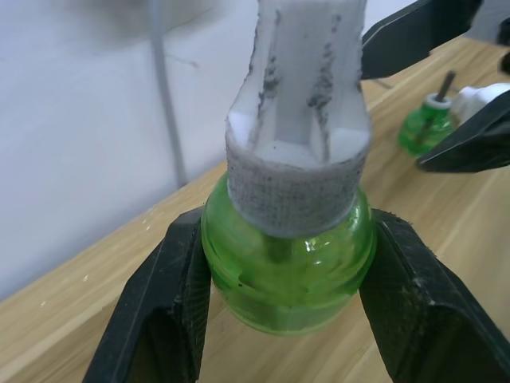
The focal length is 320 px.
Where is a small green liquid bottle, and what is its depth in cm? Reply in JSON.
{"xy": [284, 286], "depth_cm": 6.4}
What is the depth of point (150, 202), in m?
0.286
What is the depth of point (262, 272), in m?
0.064
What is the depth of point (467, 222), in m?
0.240
